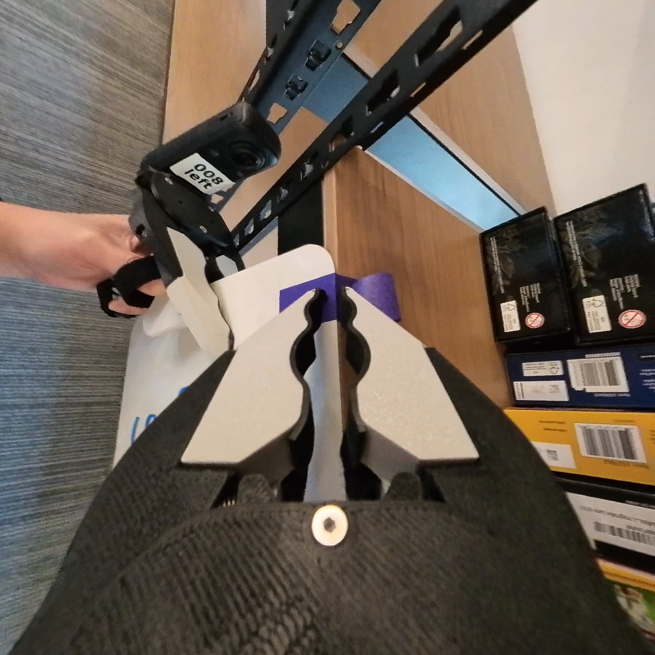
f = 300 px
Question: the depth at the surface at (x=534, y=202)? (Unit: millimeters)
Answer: Close to 473mm.

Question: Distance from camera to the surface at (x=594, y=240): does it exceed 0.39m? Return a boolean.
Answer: False

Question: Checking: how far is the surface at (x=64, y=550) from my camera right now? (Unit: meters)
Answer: I'd say 0.548m.

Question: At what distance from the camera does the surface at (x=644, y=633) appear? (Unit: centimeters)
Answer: About 17.9cm.

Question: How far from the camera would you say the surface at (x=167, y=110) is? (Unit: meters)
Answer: 0.720m, roughly.

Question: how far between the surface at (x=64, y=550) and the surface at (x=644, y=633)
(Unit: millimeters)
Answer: It's about 775mm.

